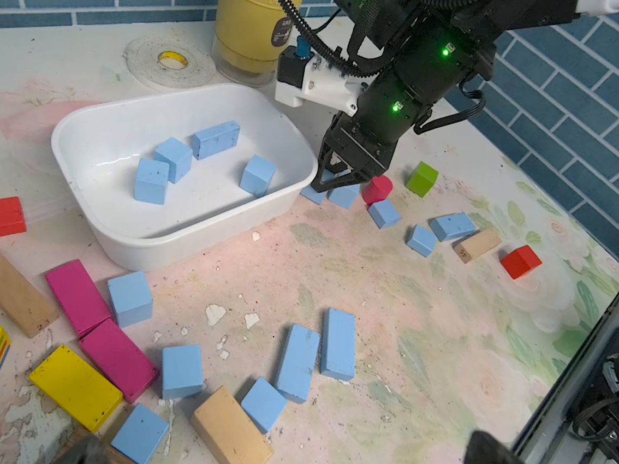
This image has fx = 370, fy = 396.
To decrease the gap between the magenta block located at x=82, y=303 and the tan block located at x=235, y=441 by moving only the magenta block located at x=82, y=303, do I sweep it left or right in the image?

right

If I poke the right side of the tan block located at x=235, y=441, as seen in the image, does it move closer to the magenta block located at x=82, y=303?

yes

